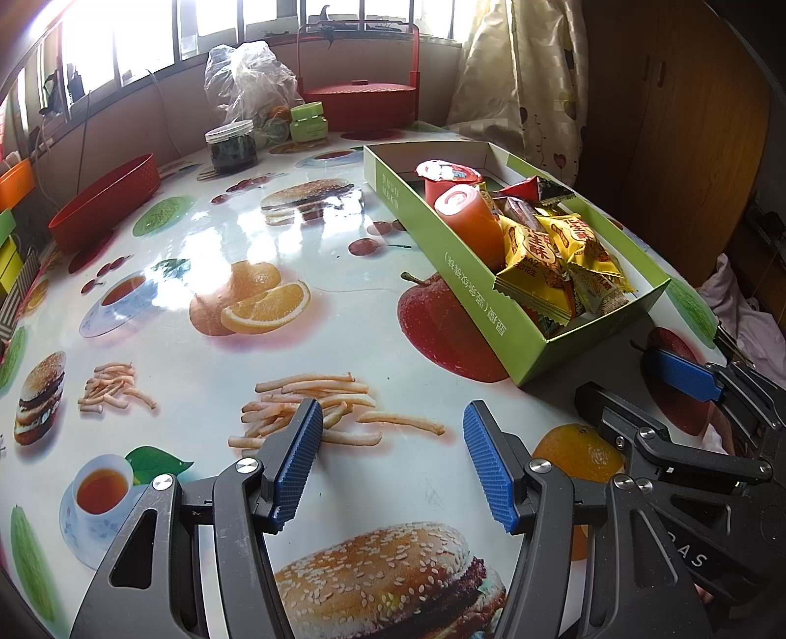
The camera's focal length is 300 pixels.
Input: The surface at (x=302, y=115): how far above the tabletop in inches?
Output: 1.9
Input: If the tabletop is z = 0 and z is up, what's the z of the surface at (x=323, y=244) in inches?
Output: 0.0
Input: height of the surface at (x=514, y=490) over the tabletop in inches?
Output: 1.7
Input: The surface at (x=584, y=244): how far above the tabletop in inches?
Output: 1.6
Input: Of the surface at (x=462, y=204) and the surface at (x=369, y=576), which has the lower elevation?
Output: surface at (x=369, y=576)
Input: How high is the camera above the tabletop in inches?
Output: 4.8
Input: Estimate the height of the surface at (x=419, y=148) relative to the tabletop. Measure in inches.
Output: 1.2
